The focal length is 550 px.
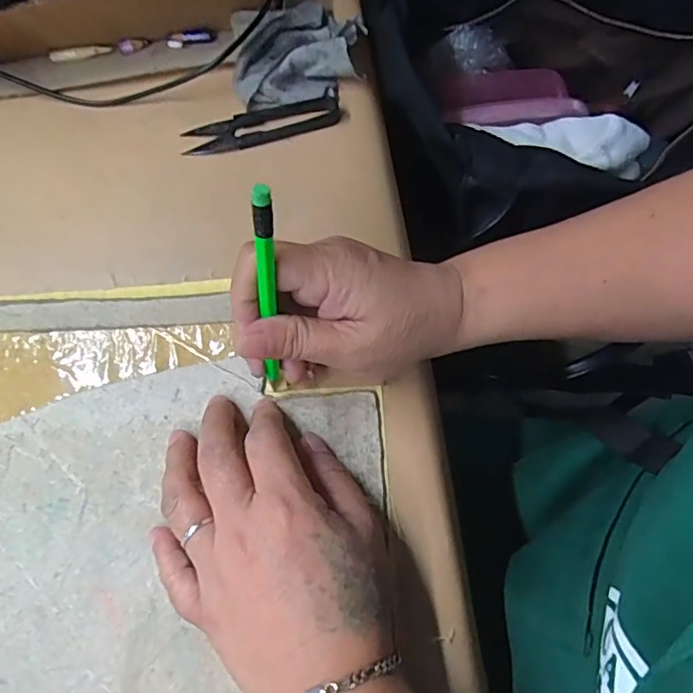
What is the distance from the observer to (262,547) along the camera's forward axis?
0.208 m

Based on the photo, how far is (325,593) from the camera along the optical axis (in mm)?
203

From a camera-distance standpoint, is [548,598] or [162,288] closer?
[548,598]

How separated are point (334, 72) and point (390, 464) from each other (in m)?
0.242

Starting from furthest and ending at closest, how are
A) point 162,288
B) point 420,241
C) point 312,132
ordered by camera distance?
point 420,241
point 312,132
point 162,288

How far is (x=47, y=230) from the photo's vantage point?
12.77 inches

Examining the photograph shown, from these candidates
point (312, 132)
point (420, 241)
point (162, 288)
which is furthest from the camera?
point (420, 241)

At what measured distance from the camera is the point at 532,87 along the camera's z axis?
0.434 meters

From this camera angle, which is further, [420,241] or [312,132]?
[420,241]

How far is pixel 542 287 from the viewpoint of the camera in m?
0.252

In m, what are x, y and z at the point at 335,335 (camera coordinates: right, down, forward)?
(-0.005, -0.005, 0.233)

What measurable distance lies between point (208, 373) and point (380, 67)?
0.775 ft

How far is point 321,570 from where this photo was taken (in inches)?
8.11

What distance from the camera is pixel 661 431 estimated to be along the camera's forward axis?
0.297 metres

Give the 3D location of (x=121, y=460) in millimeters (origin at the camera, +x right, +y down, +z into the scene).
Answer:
(-111, 56, 270)

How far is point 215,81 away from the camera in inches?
13.90

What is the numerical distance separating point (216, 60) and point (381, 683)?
1.189 feet

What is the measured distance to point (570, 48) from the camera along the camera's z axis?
19.02 inches

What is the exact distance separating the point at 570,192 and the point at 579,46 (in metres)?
0.209

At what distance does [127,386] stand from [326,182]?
165mm

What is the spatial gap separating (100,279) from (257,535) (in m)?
0.182

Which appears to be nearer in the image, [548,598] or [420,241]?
[548,598]

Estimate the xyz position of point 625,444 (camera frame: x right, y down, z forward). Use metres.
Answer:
(0.155, 0.055, 0.306)
